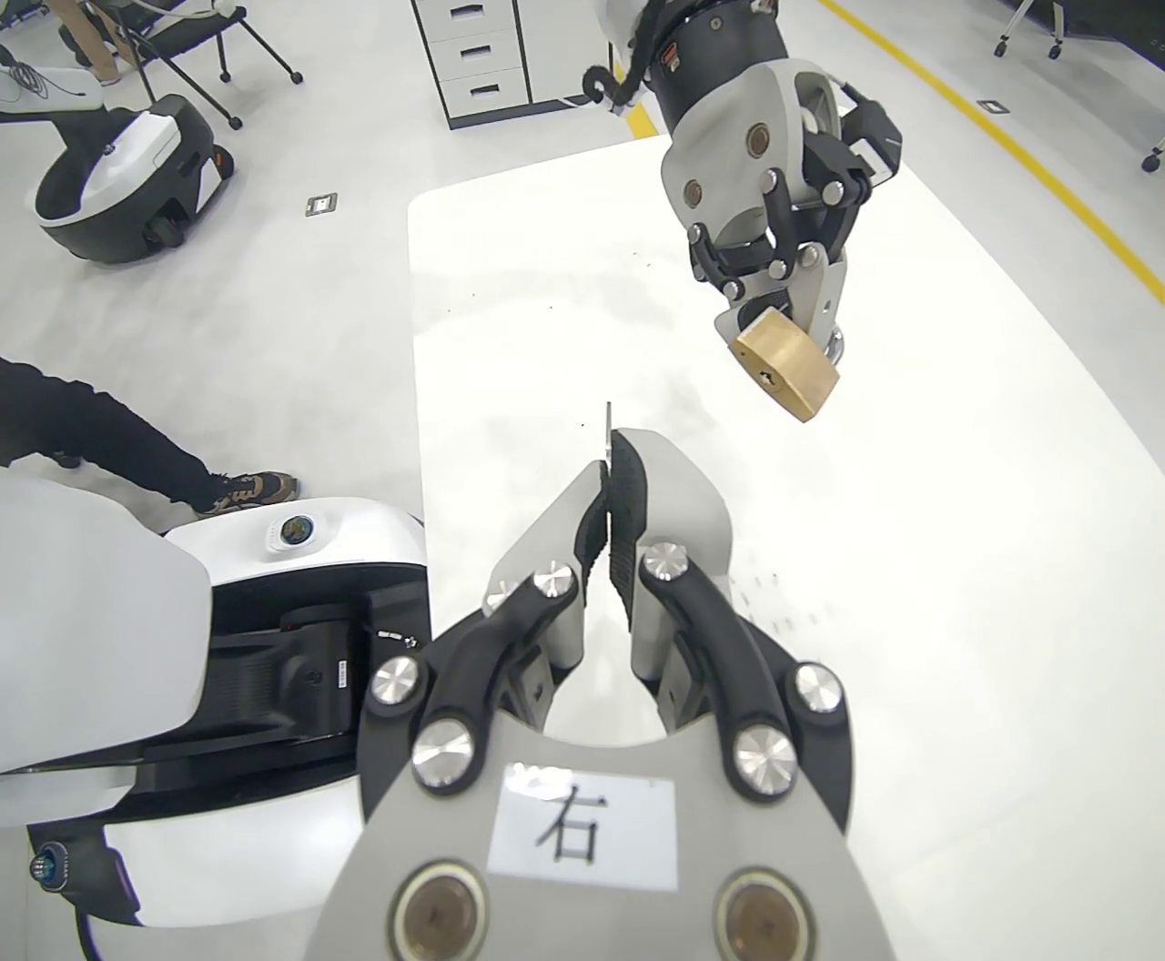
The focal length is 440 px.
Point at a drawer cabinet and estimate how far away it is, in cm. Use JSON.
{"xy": [476, 55], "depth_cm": 167.1}
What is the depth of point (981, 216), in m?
1.47
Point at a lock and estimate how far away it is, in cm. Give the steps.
Location: (788, 363)
Edge pixels: (749, 325), (825, 401)
Apparent size = sqrt((825 - 749)^2 + (401 - 325)^2) = 107 px
True size ≈ 4.6 cm
Distance from the camera = focal length * true size / apparent size = 440 * 4.6 / 107 = 18.9 cm
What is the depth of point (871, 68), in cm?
198.5
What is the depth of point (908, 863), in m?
0.23
